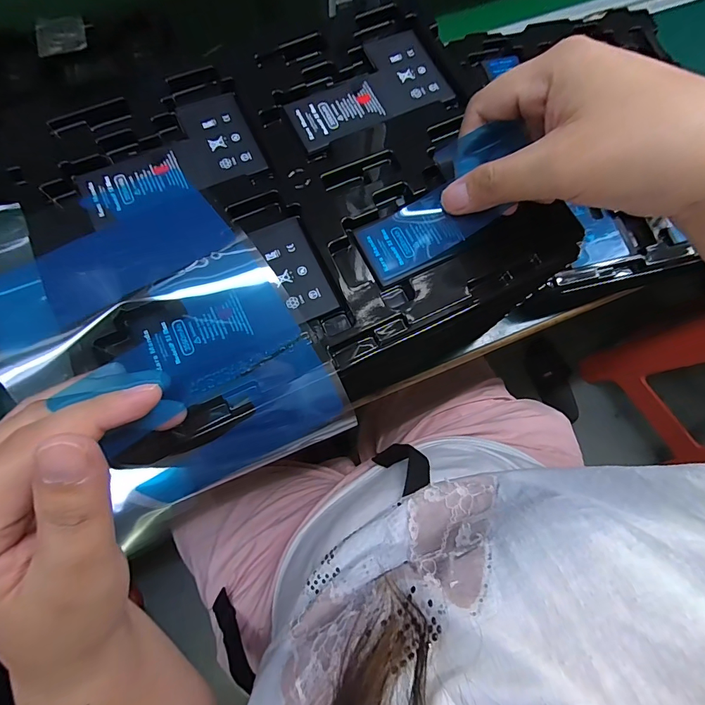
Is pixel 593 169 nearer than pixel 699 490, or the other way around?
pixel 593 169

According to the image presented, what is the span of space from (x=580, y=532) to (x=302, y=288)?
0.612 feet

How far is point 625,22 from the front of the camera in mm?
402

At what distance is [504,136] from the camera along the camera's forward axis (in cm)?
20.5

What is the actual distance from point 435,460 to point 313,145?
289mm

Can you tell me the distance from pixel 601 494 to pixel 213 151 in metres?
0.300

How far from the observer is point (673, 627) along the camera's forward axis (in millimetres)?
143

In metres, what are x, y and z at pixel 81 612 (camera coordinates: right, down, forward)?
(-0.096, 0.092, 0.139)

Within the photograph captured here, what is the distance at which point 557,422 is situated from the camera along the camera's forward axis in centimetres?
48.3

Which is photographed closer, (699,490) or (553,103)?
(553,103)

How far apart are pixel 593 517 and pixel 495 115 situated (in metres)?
0.204

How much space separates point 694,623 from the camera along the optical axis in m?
0.141

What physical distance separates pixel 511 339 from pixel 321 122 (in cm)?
24.2

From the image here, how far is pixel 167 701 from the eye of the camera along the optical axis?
0.685 ft

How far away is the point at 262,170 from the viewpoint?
9.13 inches

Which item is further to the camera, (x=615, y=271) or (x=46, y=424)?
(x=615, y=271)

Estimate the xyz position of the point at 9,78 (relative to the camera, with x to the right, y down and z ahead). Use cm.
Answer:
(-35.4, -28.3, 40.7)

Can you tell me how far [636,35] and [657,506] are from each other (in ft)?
1.516

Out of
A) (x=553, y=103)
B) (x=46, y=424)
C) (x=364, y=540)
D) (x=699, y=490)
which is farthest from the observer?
(x=364, y=540)

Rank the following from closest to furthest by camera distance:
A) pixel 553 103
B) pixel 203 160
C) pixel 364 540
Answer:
1. pixel 553 103
2. pixel 203 160
3. pixel 364 540

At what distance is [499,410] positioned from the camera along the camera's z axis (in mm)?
494

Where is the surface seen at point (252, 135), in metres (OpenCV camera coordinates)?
(-0.060, -0.131, 0.237)

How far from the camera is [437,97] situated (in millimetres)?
246
